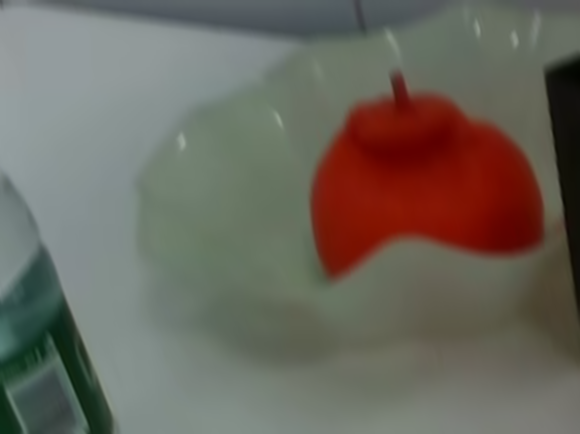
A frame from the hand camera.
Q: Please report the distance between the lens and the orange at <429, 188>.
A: Around 441 millimetres.
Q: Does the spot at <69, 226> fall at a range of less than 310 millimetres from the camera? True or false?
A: False.
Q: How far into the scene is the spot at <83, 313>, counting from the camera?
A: Around 525 millimetres.
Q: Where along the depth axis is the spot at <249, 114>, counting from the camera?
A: Around 548 millimetres.
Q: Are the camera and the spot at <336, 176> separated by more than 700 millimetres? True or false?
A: False.
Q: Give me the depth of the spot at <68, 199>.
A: Around 632 millimetres.
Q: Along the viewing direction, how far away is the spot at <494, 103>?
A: Around 557 millimetres.
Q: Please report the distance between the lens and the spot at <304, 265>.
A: Around 504 millimetres.
